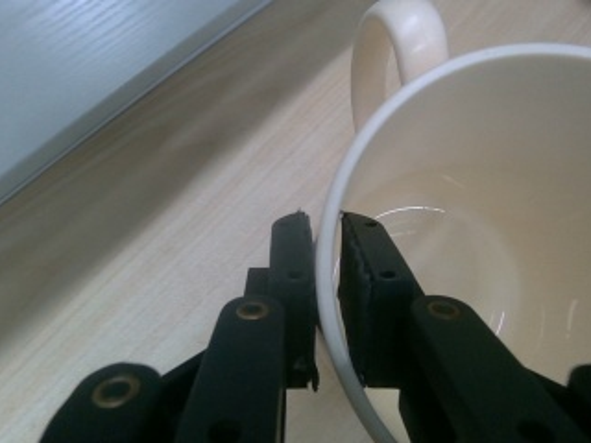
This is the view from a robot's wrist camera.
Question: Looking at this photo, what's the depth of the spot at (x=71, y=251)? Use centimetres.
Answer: Approximately 15.4 centimetres

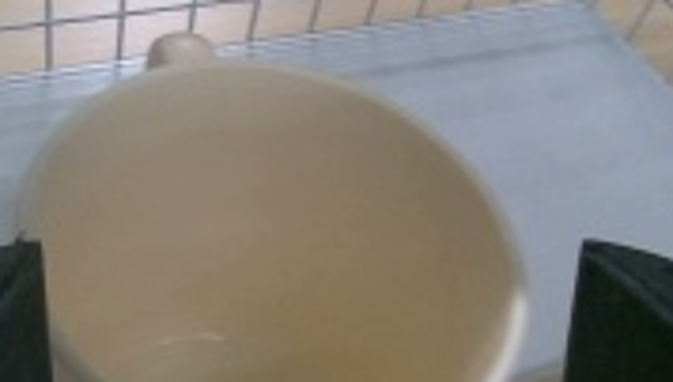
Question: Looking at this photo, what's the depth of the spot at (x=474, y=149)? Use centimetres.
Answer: Approximately 29.8 centimetres

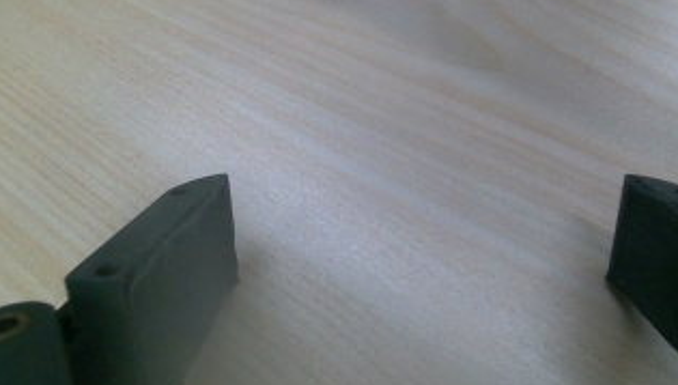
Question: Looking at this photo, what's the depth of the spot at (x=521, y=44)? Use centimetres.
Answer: Approximately 12.5 centimetres

